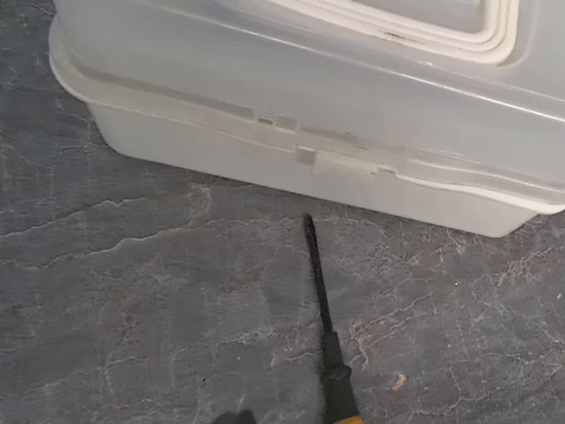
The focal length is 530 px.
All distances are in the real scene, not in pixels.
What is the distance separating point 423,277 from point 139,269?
0.499 feet

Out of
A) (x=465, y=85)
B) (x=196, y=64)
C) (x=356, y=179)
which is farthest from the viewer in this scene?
(x=356, y=179)

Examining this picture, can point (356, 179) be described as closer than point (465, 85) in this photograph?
No

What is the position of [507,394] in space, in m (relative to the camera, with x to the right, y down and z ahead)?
(0.131, 0.102, 0.303)

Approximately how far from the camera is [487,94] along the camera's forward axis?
0.219 metres

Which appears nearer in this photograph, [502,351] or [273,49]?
[273,49]

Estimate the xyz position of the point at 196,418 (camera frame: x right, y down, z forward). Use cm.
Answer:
(-3.4, 9.0, 29.3)

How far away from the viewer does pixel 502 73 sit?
0.718 feet

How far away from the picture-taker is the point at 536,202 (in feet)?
0.874

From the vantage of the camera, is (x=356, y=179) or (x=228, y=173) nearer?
(x=356, y=179)

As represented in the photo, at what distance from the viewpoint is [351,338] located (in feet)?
1.016

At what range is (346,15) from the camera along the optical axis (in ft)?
0.745

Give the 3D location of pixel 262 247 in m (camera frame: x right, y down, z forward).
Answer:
(-0.007, 0.017, 0.325)

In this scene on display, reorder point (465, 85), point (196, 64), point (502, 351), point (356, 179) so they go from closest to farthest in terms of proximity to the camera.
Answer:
point (465, 85) → point (196, 64) → point (356, 179) → point (502, 351)

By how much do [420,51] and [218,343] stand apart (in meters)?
0.173

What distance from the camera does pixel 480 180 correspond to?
26.1 centimetres

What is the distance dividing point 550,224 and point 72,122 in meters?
0.296

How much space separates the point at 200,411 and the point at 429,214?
15.0 centimetres

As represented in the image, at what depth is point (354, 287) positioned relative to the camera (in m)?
0.319

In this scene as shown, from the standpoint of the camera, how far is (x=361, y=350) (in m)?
0.307

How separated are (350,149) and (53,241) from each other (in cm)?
15.3

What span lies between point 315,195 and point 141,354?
112 millimetres

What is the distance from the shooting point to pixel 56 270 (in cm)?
31.4
